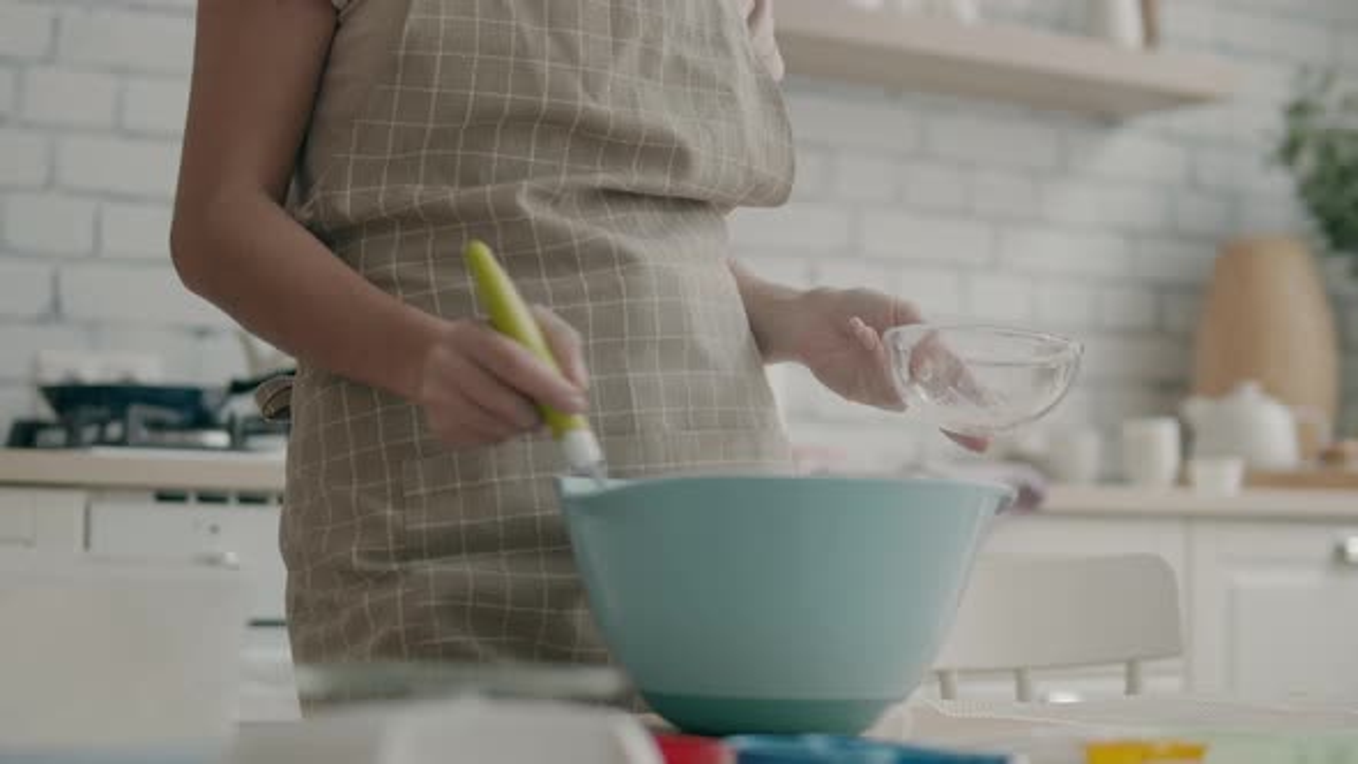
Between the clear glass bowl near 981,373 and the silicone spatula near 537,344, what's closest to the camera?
The silicone spatula
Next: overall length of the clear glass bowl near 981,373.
10.9 cm
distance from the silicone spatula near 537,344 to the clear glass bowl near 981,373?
34.5 cm
